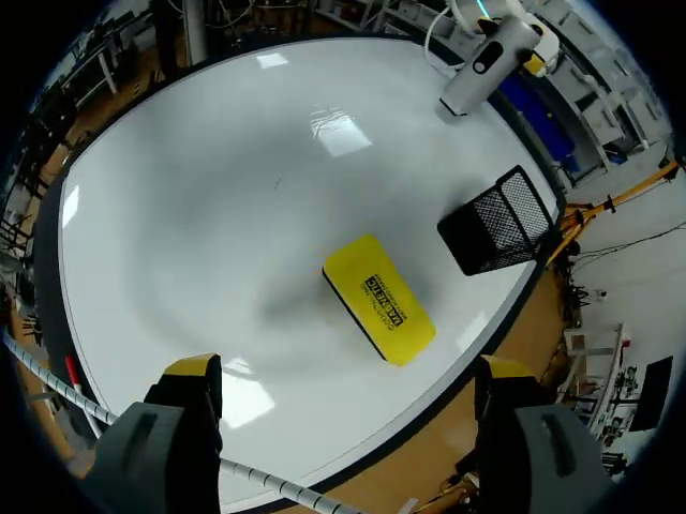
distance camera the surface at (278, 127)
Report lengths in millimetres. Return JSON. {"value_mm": 220}
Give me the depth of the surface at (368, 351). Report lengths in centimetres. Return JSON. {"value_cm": 19.1}
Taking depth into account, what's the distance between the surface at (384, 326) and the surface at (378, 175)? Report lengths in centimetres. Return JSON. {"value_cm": 15.9}
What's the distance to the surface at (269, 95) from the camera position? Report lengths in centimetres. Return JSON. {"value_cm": 22.9}
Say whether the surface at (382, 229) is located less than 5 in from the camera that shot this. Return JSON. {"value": false}
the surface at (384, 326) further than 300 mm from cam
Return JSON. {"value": false}
